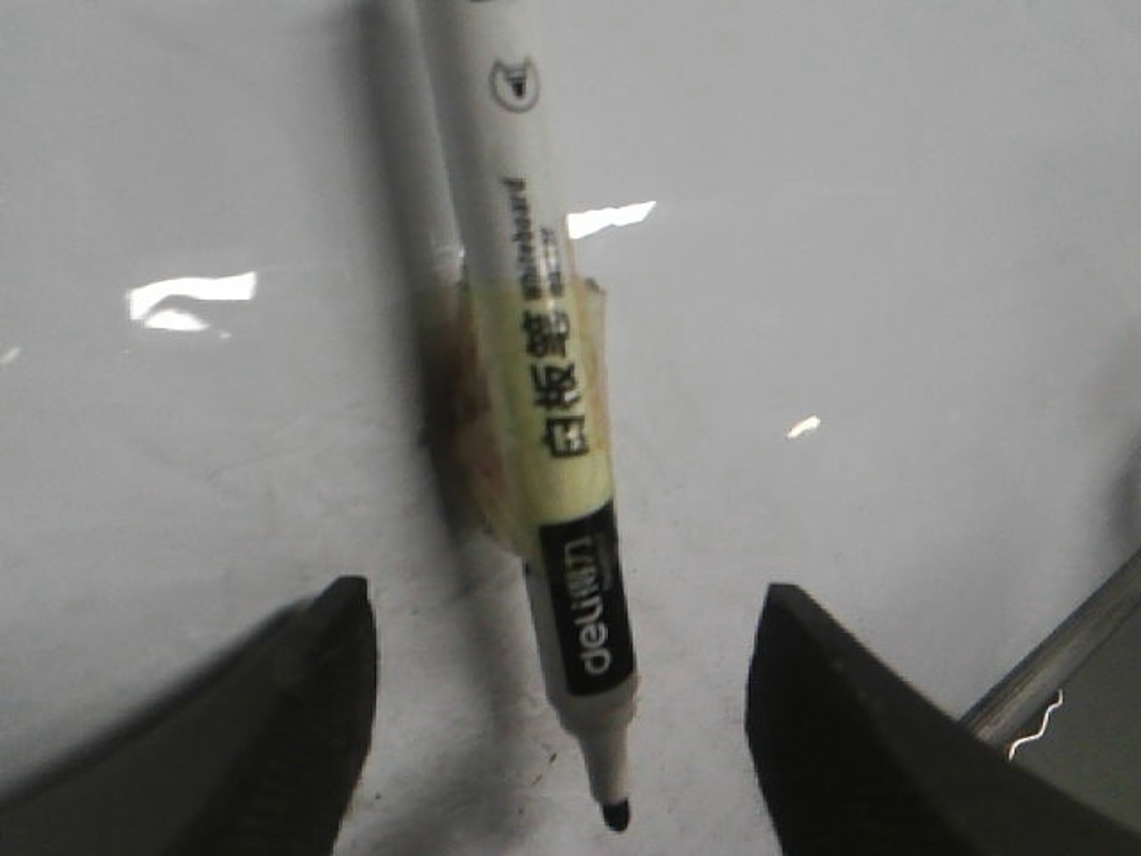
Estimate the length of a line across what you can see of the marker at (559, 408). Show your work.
True span ≈ 1.6 cm
Endpoints: (495, 420), (602, 401)
Apparent span = √((602 - 495)² + (420 - 401)²) = 109 px
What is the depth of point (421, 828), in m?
0.15
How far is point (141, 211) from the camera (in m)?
0.11
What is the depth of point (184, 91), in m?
0.11
